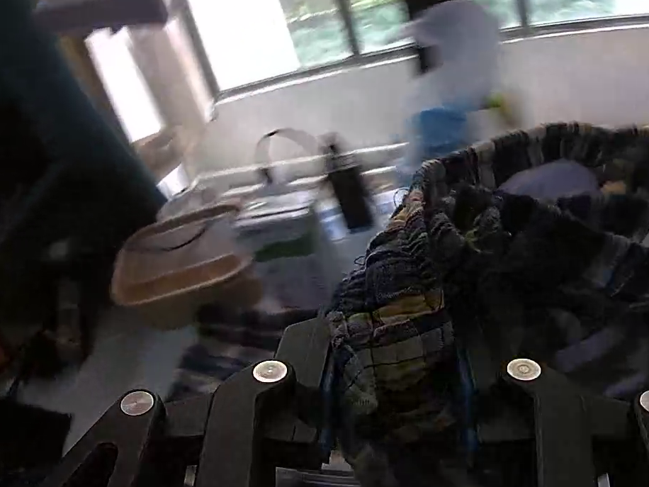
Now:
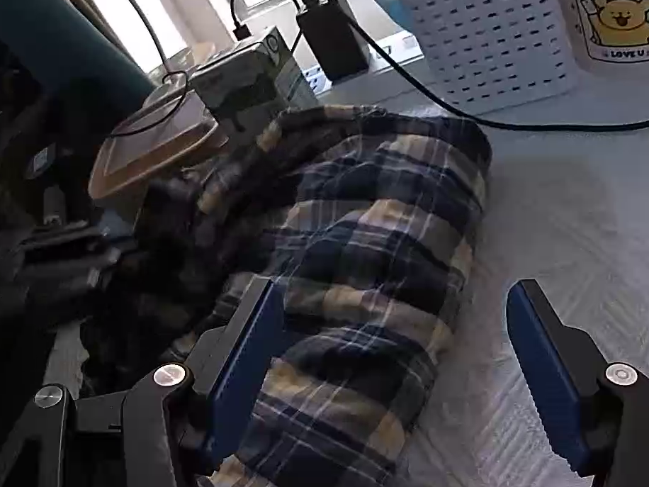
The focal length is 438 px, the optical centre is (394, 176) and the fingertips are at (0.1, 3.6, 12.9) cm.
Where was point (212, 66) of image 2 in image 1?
[258, 218]
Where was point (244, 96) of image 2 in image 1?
[285, 250]
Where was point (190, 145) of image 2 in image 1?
[222, 275]
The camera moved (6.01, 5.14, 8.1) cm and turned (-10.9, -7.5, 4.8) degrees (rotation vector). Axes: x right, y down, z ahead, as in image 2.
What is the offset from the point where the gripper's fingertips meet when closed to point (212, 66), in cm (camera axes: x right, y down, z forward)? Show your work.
Same point in image 1: (258, 218)
Lens distortion: too large to triangulate
Estimated depth ≈ 27.1 cm
Right of the camera ≈ -12.3 cm
Down from the camera ≈ -7.5 cm
Offset = (right, down, depth) − fingertips = (-12.3, -7.5, 27.1) − (0.1, 3.6, 12.9) = (-12.4, -11.1, 14.2) cm
Would the fingertips close on that exact spot? no
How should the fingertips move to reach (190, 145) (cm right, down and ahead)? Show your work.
Same point in image 1: (222, 275)
Lens distortion: noticeable, but triangulation still works here
Without the rotation = (222, 275) rotated by (10.9, 7.5, -4.8) degrees = (294, 199)
Parallax in x = 294 − 190 = 104 px
Pixels from centre = 294 − 394 = -100 px
Depth = (focal length × move right − pixels from centre × move ahead) / parallax = (438 × 6.01 − (-100) × 8.1) / 104 = (2632.38 − (-810)) / 104 = 3442.38 / 104 = 33.1 cm
Right of the camera ≈ -16.7 cm
Down from the camera ≈ -2.5 cm
Offset = (right, down, depth) − fingertips = (-16.7, -2.5, 33.1) − (0.1, 3.6, 12.9) = (-16.8, -6.1, 20.2) cm
Would the fingertips close on that exact spot? no
